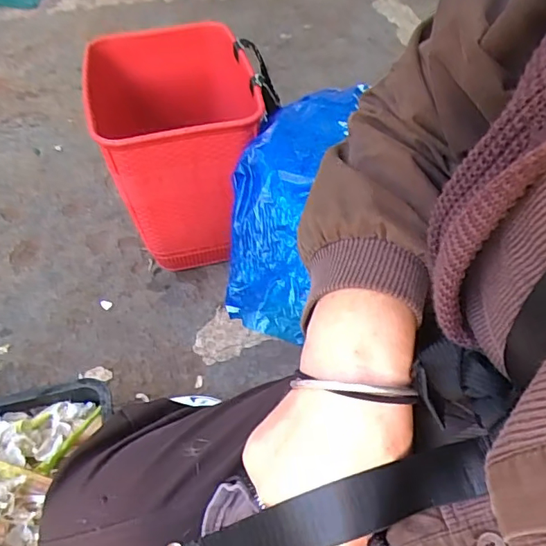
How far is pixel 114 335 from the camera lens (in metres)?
0.944

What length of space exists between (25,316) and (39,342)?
7.8 centimetres

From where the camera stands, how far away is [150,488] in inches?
13.93

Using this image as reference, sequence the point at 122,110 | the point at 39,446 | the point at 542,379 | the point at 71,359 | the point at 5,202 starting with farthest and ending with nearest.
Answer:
the point at 5,202
the point at 122,110
the point at 71,359
the point at 39,446
the point at 542,379

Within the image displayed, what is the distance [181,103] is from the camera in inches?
41.82

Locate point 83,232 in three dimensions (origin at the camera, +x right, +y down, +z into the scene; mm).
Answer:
(-413, -88, 1107)

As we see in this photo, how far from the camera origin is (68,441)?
69.0 cm

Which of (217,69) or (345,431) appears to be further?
(217,69)

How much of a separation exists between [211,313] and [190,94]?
454 millimetres

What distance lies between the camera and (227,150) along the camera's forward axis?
0.803 meters

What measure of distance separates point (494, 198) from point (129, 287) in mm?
909

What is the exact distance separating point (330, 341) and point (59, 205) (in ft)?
3.503

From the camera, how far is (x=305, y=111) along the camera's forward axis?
0.785 metres

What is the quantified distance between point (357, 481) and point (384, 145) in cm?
18.5

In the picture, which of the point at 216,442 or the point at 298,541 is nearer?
the point at 298,541

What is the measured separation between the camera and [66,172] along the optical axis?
48.57 inches

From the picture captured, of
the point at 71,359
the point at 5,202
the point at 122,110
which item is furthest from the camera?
the point at 5,202

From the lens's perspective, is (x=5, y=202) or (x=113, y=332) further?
(x=5, y=202)

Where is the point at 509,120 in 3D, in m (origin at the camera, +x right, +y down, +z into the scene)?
(0.089, -0.057, 0.191)

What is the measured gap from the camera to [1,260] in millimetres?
1071

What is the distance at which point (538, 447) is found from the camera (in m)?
0.151

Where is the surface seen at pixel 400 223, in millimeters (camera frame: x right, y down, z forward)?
(66, -26, 264)

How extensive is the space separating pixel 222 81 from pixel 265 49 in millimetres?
793
